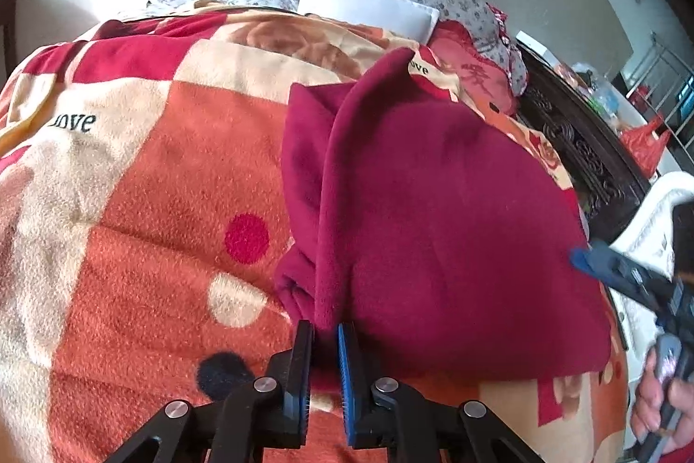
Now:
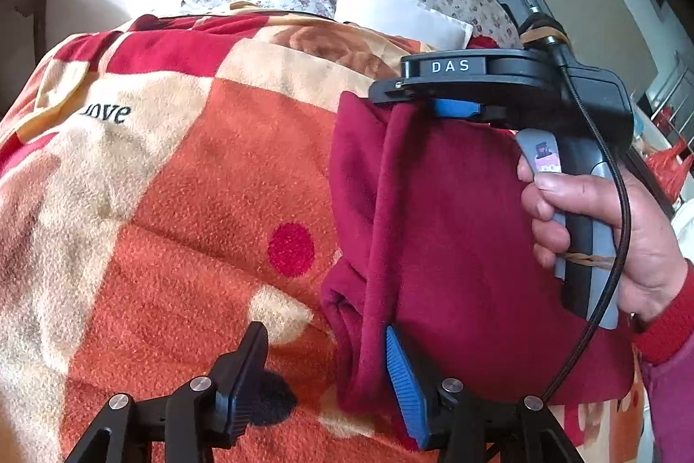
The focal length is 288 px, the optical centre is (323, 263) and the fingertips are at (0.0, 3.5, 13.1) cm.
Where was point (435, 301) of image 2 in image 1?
[388, 282]
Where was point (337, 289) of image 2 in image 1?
[289, 275]
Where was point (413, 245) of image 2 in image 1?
[363, 230]
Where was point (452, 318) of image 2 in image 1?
[406, 298]
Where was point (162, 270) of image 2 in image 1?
[129, 265]
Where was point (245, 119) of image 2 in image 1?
[202, 118]
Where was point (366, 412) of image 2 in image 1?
[322, 390]
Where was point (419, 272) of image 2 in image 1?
[370, 255]
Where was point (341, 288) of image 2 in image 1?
[293, 273]
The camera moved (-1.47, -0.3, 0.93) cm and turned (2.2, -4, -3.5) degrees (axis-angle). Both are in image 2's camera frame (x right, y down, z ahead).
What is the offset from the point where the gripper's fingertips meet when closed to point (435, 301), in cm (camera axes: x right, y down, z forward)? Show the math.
In image 1: (388, 282)
Lens distortion: too large to triangulate
Depth by eye ≈ 13.0 cm
Right of the camera ≈ 5.4 cm
Down from the camera ≈ 1.8 cm
Offset = (right, down, depth) - fingertips = (5.4, 1.8, 13.0) - (0.0, 3.5, 13.1) = (5.4, -1.7, -0.1) cm
Is that point where the fingertips would close? no
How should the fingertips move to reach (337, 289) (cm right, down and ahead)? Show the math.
In image 1: (289, 275)
Lens distortion: small
With the camera's turn undone = (289, 275) rotated by (-2.2, 4, 3.5) degrees = (308, 285)
Disparity in x = 308 - 337 = -29 px
Pixels from centre = 308 - 323 = -15 px
Depth = (focal length · move right - pixels from centre · move ahead) / disparity = (288 · (-1.47) - (-15) · 0.93) / (-29) = (-423.36 - (-13.95)) / (-29) = -409.41 / (-29) = 14.1 cm
Right of the camera = (x - centre x) · depth / focal length = (337 - 323) · 14.1 / 288 = 0.7 cm
Down from the camera = (y - centre y) · depth / focal length = (289 - 263) · 14.1 / 288 = 1.3 cm
Offset = (right, down, depth) - fingertips = (0.7, 1.3, 14.1) - (0.0, 3.5, 13.1) = (0.7, -2.2, 1.0) cm
Is that point where the fingertips would close? no
